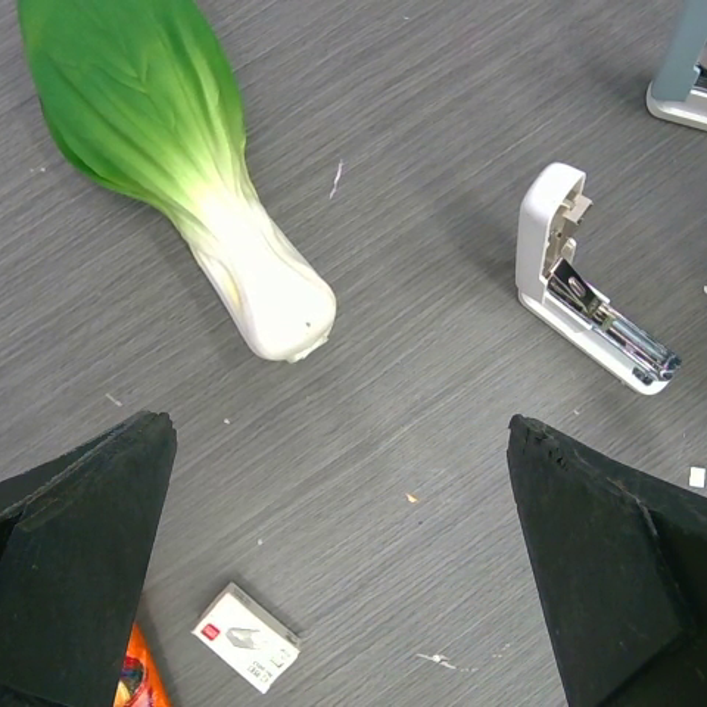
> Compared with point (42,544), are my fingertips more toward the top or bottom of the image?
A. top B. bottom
A
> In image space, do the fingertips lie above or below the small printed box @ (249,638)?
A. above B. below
A
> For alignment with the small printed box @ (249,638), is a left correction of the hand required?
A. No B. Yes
B
